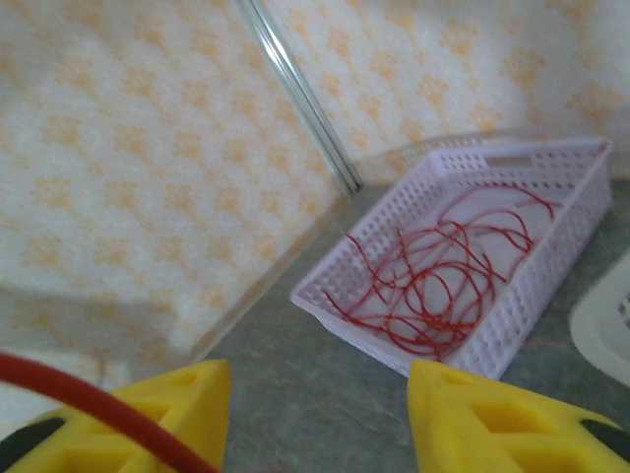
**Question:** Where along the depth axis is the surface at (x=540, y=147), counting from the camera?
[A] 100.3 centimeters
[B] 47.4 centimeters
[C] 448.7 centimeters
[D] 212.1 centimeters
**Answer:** B

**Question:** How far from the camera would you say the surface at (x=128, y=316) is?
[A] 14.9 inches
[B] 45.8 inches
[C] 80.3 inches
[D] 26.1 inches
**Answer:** D

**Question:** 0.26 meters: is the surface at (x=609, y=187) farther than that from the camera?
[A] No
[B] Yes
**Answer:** B

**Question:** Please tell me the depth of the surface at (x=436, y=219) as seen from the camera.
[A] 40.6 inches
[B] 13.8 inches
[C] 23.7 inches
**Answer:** C

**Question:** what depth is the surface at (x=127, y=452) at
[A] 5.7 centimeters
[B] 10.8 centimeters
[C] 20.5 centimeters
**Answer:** A

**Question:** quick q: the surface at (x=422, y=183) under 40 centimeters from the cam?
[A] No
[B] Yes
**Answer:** A

